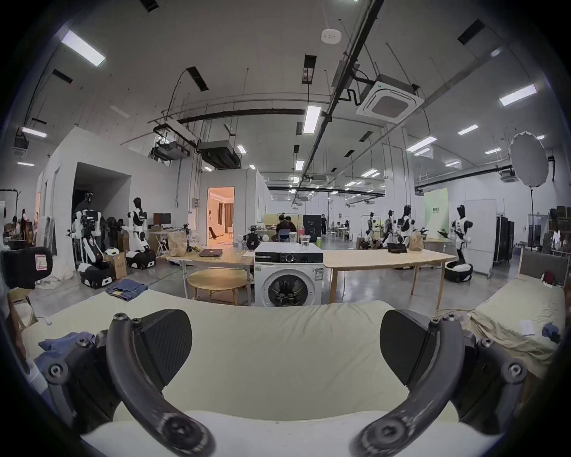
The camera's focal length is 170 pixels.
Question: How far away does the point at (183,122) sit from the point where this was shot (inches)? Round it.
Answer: The depth is 131 in.

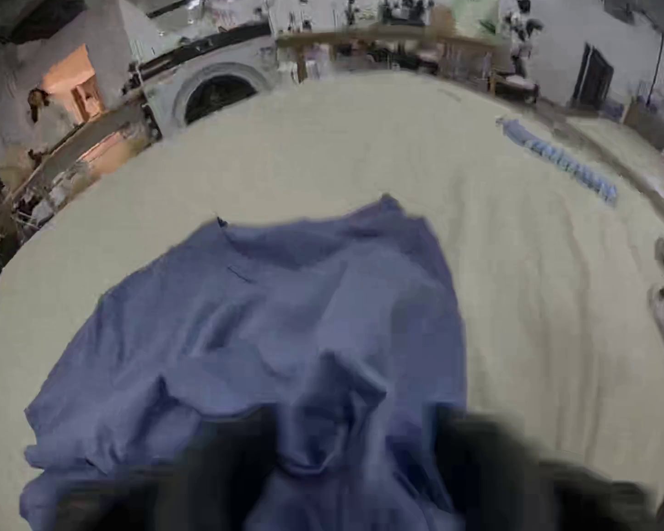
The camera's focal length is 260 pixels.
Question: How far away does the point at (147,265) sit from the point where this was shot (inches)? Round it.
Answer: The depth is 10 in.

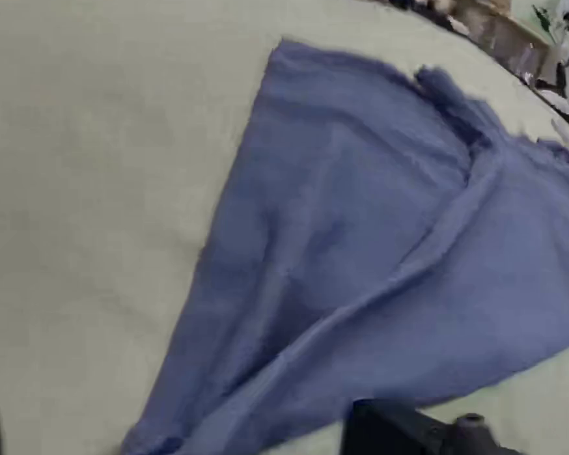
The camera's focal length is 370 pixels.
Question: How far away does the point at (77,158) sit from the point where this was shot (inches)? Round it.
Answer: The depth is 8 in.

